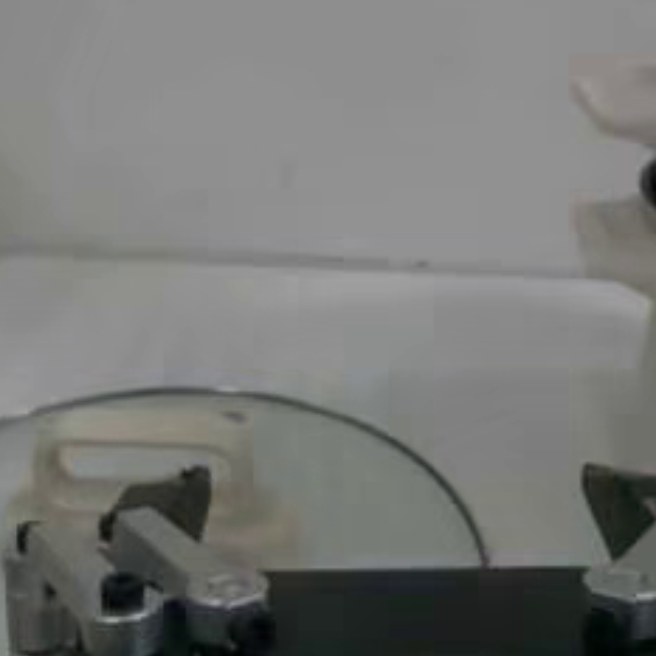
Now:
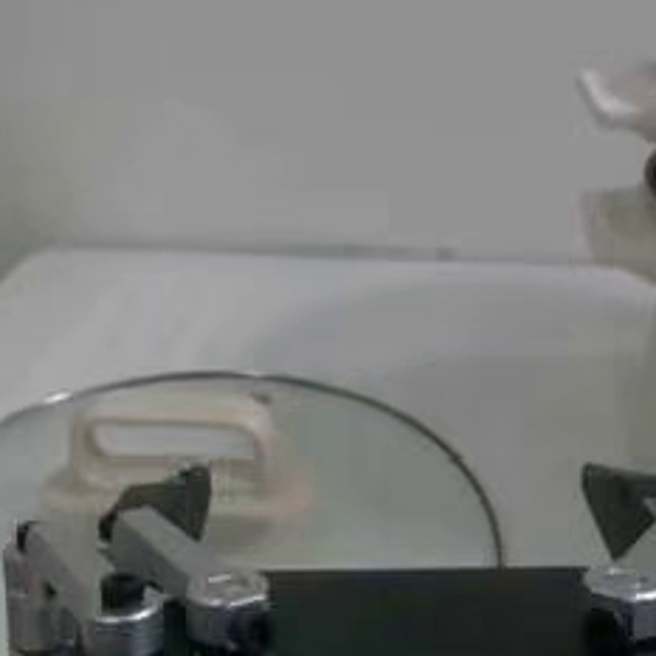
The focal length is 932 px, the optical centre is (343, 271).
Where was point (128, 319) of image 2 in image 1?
[92, 331]
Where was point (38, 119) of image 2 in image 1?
[0, 122]
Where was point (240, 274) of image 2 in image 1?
[210, 285]
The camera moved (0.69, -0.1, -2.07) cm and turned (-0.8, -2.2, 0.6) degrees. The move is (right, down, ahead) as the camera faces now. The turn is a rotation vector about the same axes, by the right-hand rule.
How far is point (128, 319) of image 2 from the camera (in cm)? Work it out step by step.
In image 1: (92, 331)
Lens distortion: small
Without the rotation = (92, 331) rotated by (0.8, 2.2, -0.6) degrees = (131, 320)
Parallax in x = 131 - 128 = 3 px, too small to triangulate
Depth by eye ≈ 63.3 cm
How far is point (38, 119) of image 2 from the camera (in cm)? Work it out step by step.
In image 1: (0, 122)
Lens distortion: small
Without the rotation = (0, 122) rotated by (0.8, 2.2, -0.6) degrees = (38, 114)
Parallax in y = 114 - 119 = -5 px, too small to triangulate
Depth by eye ≈ 73.1 cm
